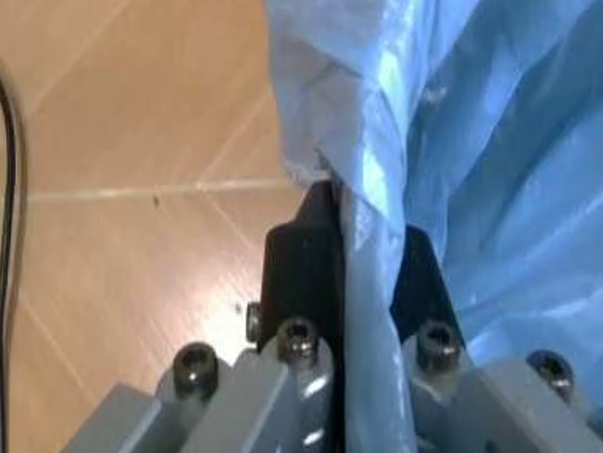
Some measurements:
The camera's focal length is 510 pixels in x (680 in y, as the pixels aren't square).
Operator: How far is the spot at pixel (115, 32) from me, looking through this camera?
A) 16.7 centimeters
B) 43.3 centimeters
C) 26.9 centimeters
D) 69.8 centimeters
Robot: B
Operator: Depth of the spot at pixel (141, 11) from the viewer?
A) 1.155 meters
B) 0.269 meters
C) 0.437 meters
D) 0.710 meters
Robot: C
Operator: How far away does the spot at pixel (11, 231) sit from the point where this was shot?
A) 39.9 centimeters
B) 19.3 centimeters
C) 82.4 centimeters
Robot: A
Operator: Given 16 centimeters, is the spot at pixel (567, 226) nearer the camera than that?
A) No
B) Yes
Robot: A
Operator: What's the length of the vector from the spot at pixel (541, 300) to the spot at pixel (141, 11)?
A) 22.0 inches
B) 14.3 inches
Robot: B
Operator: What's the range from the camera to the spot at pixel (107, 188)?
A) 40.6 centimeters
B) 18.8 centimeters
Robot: A
